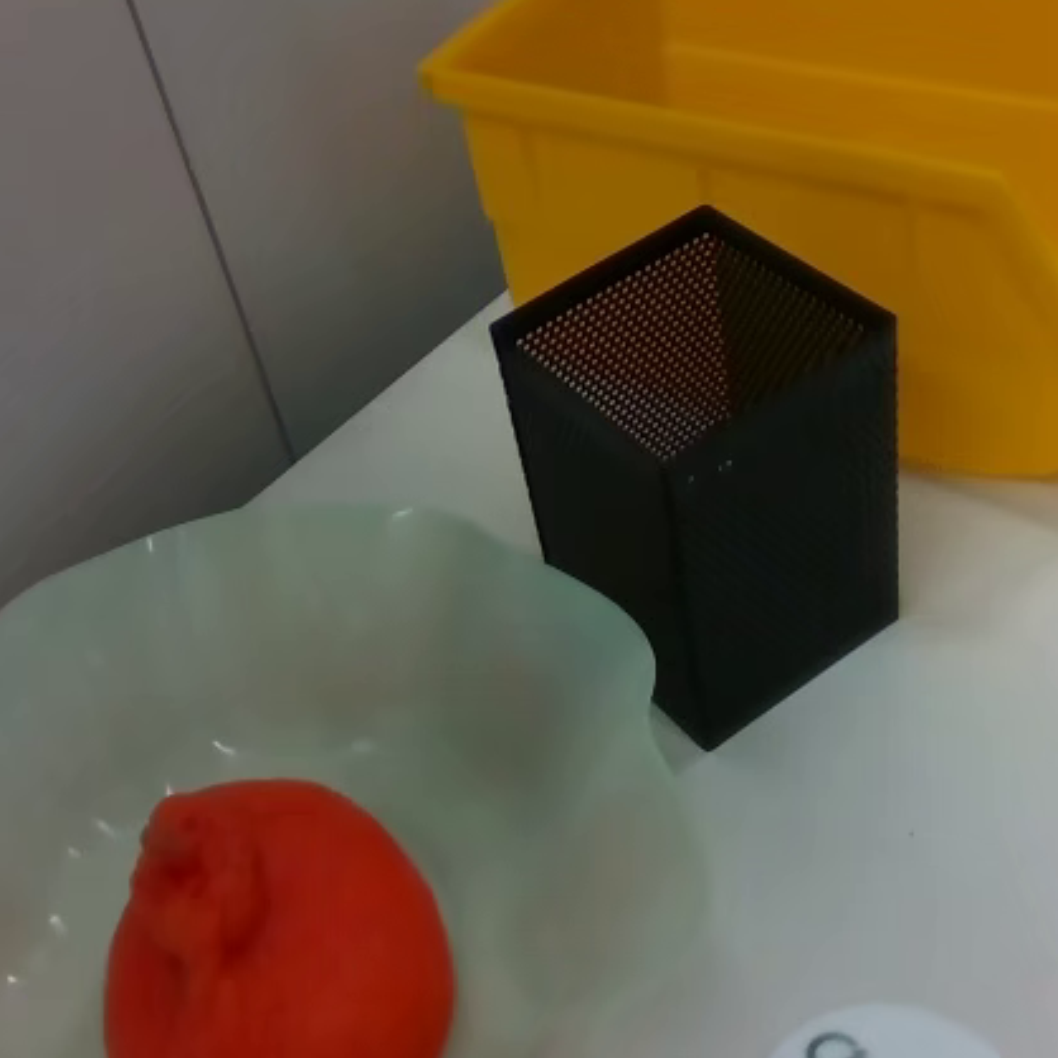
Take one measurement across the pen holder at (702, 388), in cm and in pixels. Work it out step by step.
Physical size ~ 12.7 cm
Edges: (598, 263), (861, 641)
Size in the image = sqrt((861 - 598)**2 + (641 - 263)**2) = 460 px
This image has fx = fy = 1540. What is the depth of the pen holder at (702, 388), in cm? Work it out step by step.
Distance = focal length * physical size / size in the image = 1540 * 12.7 / 460 = 42.5 cm
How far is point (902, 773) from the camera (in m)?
0.397
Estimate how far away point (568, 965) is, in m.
0.365
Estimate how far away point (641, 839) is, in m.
0.343
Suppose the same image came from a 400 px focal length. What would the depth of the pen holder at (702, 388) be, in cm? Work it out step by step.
Distance = focal length * physical size / size in the image = 400 * 12.7 / 460 = 11.0 cm
